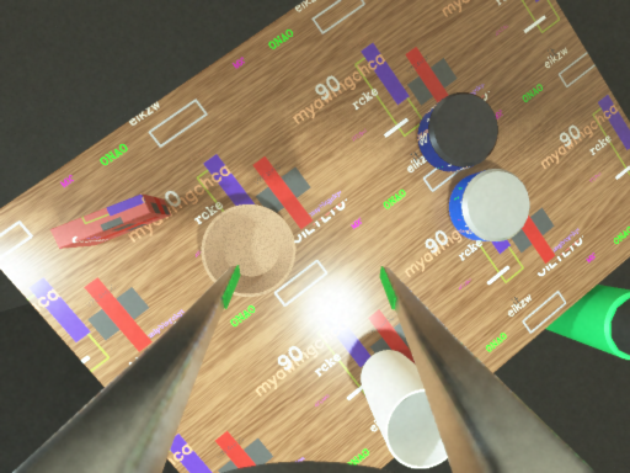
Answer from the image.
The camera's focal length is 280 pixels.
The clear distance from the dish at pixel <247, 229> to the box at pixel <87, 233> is 2 inches.
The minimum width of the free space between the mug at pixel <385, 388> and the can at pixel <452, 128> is 9 inches.
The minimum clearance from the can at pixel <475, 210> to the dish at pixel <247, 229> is 8 inches.
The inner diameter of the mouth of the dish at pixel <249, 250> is 4 inches.
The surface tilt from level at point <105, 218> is 0 degrees.
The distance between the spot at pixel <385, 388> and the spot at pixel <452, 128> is 11 inches.
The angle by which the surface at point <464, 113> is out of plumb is 90 degrees.
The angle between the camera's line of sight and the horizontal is 84 degrees.
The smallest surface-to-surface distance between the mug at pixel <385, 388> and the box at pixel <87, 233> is 11 inches.
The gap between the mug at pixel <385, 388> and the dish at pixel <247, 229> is 6 inches.
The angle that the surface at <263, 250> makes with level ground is 0 degrees.
